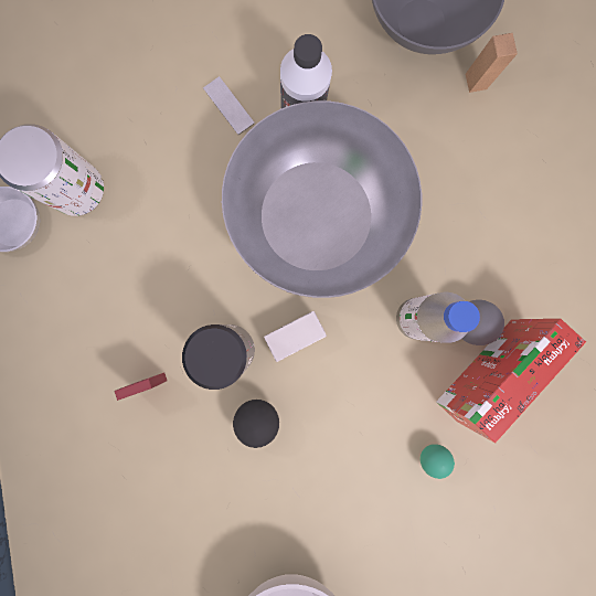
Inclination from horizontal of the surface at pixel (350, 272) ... 44°
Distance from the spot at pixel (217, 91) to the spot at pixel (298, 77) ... 150 mm
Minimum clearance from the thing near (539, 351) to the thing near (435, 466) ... 35 mm
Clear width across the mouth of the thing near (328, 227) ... 222 mm
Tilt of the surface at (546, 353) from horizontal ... 0°
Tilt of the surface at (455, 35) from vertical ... 46°
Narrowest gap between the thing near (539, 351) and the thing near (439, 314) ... 62 mm
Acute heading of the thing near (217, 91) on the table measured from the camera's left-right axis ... 53°
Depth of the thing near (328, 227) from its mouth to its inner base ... 78 mm
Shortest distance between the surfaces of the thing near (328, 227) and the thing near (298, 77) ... 7 mm
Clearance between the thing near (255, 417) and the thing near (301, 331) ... 50 mm
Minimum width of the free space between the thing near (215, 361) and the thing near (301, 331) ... 16 mm
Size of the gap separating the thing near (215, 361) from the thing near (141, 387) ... 56 mm
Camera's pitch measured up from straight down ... 4°
